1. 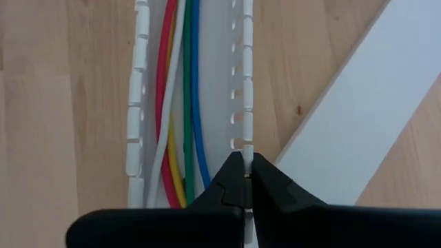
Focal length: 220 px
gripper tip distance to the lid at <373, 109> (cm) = 10.2
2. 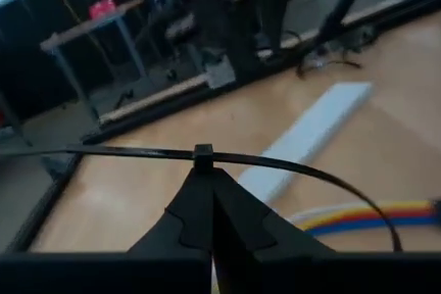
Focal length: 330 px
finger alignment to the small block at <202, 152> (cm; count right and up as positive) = (-0.4, 1.1)
